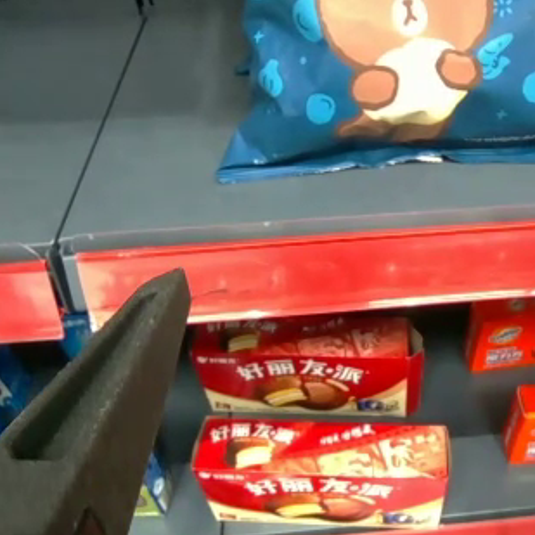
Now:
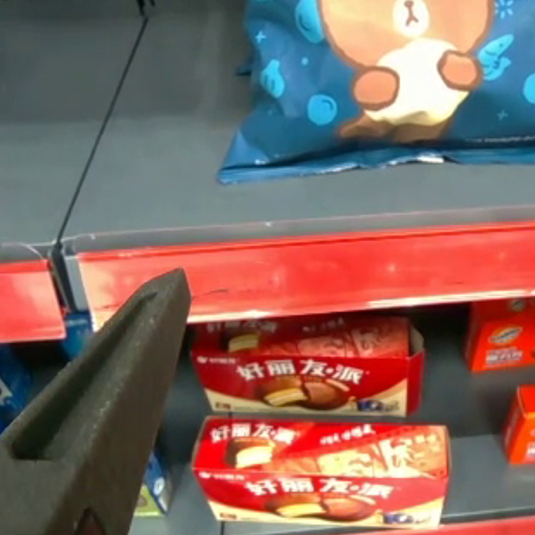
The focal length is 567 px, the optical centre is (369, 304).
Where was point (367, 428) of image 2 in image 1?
[367, 428]
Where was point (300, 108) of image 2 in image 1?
[298, 107]
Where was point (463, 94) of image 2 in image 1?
[462, 93]
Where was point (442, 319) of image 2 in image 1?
[442, 319]
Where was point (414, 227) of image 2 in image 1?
[413, 227]
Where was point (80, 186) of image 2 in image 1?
[78, 186]
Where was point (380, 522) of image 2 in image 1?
[379, 522]
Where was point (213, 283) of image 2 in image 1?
[213, 283]
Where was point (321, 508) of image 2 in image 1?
[320, 508]
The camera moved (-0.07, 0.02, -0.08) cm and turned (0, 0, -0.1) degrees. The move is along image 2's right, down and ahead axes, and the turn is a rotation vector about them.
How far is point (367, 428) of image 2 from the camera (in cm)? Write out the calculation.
Match in image 1: (367, 428)
Lens distortion: small
Corrected for the turn = (367, 428) rotated by (0, 0, 0.1) degrees = (367, 428)
Disparity in x = 367 - 367 = 0 px, too small to triangulate
Estimated depth ≈ 51.4 cm
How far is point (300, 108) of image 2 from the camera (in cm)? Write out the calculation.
Match in image 1: (298, 107)
Lens distortion: small
Corrected for the turn = (298, 107) rotated by (0, 0, 0.1) degrees = (298, 107)
Disparity in x = 298 - 300 = -2 px, too small to triangulate
Estimated depth ≈ 26.1 cm
